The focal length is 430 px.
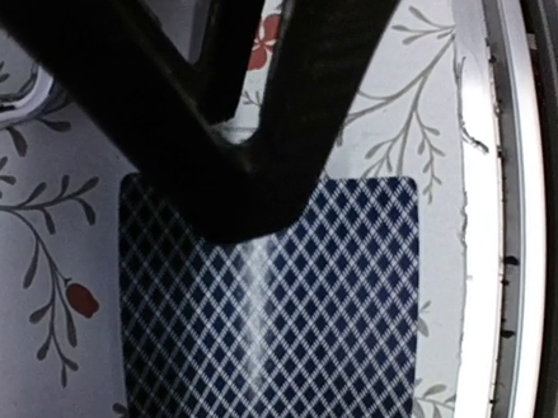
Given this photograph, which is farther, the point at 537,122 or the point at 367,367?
the point at 537,122

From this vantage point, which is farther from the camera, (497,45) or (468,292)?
(497,45)

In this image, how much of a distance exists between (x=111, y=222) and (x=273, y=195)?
63mm

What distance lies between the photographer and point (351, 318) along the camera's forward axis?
79mm

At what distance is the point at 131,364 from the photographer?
7.8cm

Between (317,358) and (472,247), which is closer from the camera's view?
(317,358)

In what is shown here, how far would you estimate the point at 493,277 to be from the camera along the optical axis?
119mm

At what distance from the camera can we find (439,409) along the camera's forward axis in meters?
0.100

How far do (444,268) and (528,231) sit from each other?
4.4 centimetres

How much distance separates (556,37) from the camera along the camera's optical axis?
0.131 metres

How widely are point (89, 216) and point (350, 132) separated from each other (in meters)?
0.072

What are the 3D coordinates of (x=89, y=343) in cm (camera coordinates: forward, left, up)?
(10.3, 5.0, -3.5)

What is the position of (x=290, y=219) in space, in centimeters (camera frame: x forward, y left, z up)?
(6.9, -0.2, -0.2)

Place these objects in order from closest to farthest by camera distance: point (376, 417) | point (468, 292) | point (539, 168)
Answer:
point (376, 417) → point (468, 292) → point (539, 168)

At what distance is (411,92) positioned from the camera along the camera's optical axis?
0.367 ft

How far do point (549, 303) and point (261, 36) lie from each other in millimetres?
125

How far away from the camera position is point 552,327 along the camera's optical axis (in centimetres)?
12.2

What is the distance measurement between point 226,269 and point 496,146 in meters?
0.100

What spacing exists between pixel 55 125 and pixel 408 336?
0.107 meters

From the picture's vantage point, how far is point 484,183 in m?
0.124

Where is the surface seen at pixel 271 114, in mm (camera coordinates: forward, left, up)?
(53, 1, 12)

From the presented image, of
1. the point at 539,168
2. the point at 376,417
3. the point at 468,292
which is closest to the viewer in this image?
the point at 376,417

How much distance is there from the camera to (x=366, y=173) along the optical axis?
0.357 feet
